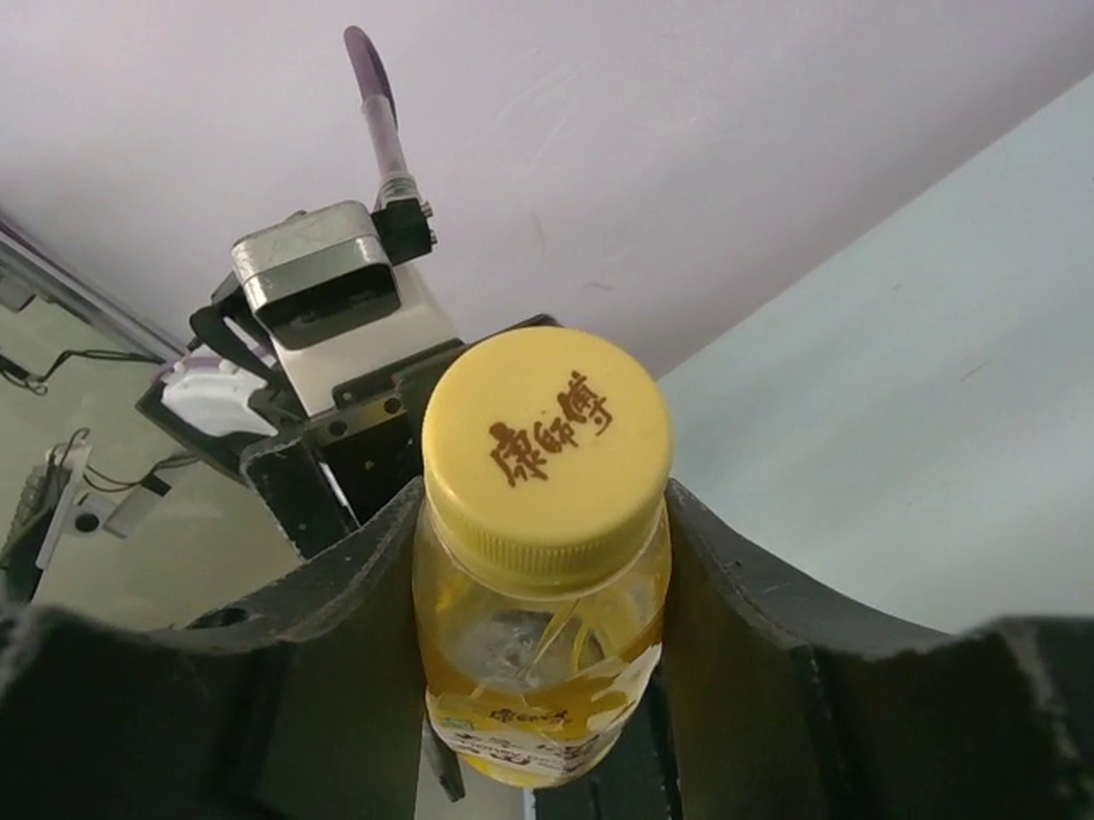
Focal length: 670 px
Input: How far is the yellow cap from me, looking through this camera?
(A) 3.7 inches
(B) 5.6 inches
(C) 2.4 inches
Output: A
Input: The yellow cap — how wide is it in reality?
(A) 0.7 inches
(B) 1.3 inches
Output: B
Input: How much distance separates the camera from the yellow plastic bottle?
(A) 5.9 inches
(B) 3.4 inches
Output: B
